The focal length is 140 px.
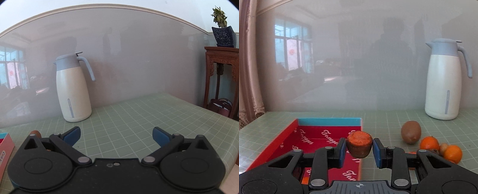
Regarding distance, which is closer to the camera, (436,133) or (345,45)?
(436,133)

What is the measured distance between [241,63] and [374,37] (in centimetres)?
60.0

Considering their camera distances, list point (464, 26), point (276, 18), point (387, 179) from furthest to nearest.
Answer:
point (276, 18), point (464, 26), point (387, 179)

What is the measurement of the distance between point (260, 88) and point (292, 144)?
490 millimetres

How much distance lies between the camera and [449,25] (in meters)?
0.424

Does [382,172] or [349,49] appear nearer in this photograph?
[382,172]

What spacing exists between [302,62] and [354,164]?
46.0 cm

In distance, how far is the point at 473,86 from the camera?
1.501ft

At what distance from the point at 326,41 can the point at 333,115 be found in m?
0.284

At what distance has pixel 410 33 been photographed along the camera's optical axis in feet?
1.513

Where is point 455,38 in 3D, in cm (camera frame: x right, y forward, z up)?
(38.1, 43.2, 24.0)

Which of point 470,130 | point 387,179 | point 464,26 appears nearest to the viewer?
point 387,179

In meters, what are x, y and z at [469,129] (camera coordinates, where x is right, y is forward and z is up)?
(0.323, 0.311, -0.087)

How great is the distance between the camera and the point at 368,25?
477mm

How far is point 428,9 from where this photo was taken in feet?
1.392

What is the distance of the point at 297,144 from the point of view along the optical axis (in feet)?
0.999

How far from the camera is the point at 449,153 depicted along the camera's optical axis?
0.651ft

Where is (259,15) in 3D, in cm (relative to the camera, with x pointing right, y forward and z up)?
(-50.9, 51.6, 43.5)

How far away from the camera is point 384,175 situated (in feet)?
0.694

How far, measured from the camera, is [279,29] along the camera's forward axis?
0.522m

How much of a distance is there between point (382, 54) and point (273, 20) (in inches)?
21.05

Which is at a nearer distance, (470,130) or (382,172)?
(382,172)

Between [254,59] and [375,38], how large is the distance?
0.539 metres
